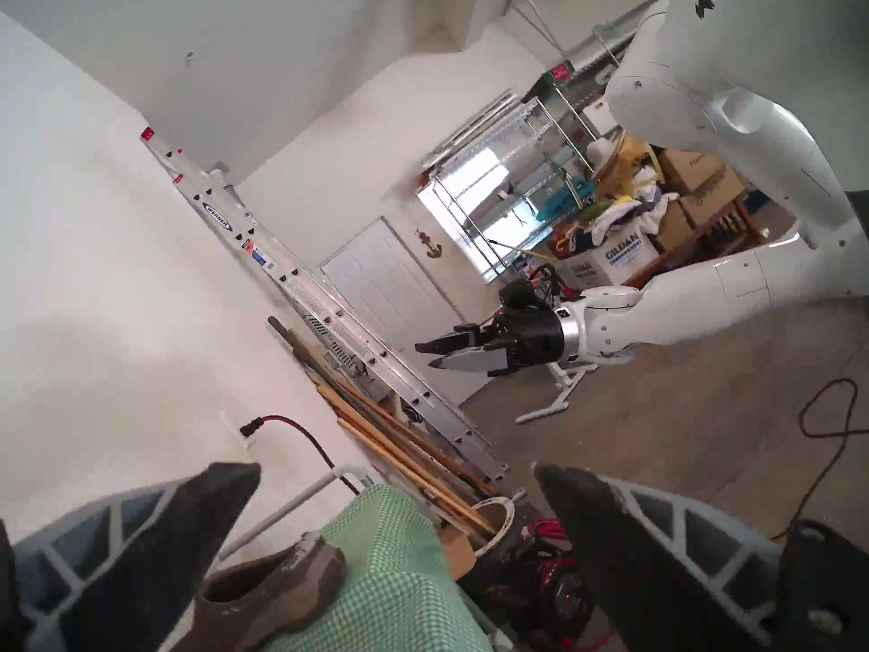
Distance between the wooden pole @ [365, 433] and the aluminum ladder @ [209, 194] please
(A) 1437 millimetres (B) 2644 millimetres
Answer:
A
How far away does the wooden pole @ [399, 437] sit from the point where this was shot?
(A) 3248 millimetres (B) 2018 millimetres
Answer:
B
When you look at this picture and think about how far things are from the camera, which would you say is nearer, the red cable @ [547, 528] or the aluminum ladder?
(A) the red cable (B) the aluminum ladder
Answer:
A
